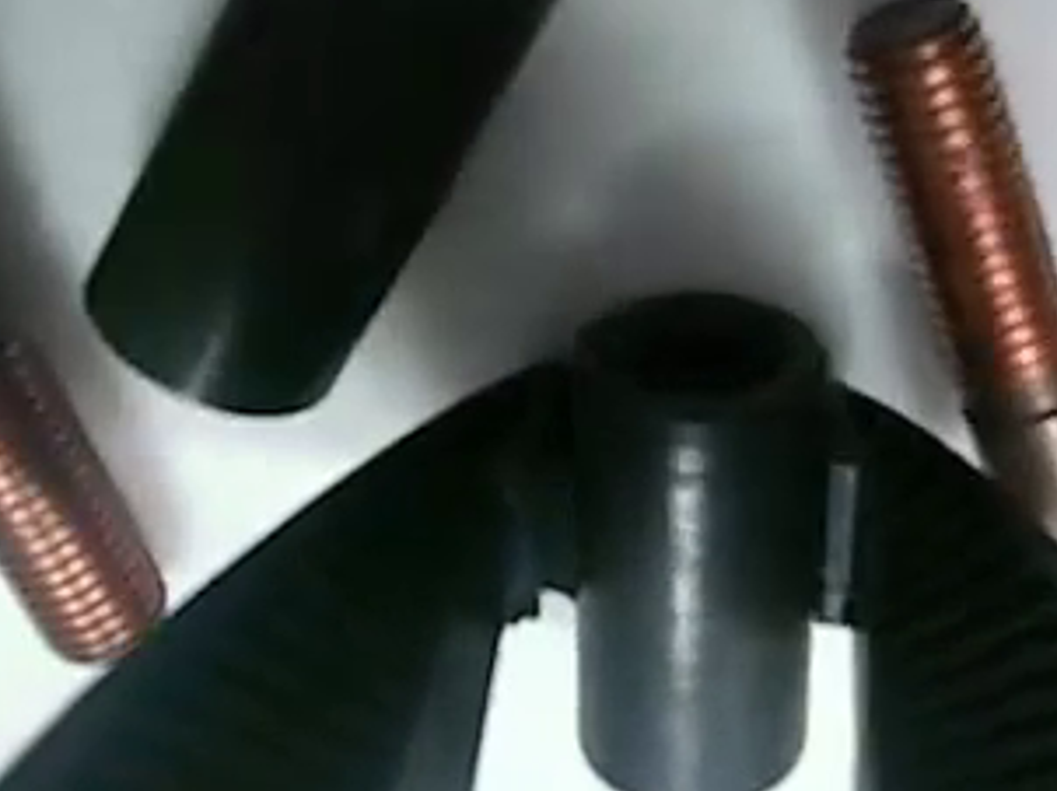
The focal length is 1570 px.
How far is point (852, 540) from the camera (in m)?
0.112
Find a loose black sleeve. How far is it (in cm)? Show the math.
Location: (323, 131)
Edge pixels: (189, 70), (446, 198)
Size in pixels = √((446 - 189)² + (198 - 70)²) = 287 px
Actual size ≈ 1.8 cm
Depth = focal length · actual size / size in pixels = 1570 · 1.8 / 287 = 9.8 cm
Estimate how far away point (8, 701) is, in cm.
13.2
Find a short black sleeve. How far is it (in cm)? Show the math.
Location: (687, 572)
Edge pixels: (584, 552), (822, 550)
Size in pixels = √((822 - 584)² + (552 - 550)²) = 238 px
Actual size ≈ 1.7 cm
Depth = focal length · actual size / size in pixels = 1570 · 1.7 / 238 = 11.2 cm
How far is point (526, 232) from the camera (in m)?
0.116
